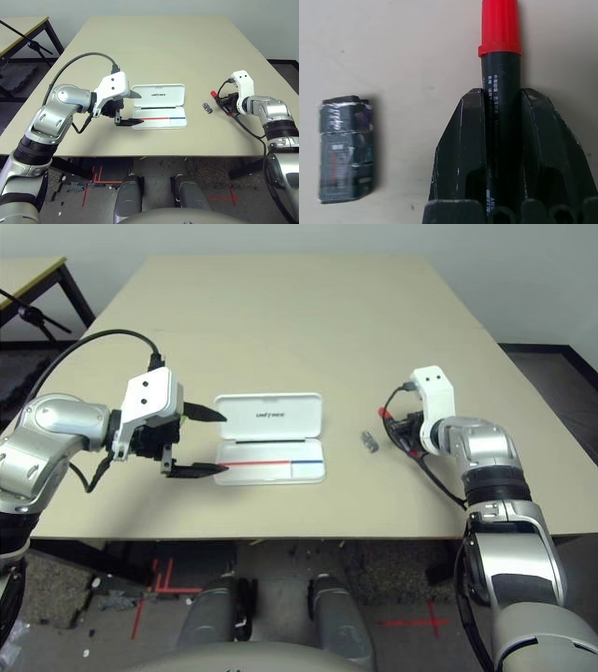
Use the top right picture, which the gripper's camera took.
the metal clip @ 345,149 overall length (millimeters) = 43
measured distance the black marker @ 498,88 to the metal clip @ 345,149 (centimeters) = 6.7
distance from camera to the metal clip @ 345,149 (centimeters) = 11.3
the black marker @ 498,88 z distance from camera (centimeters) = 11.5
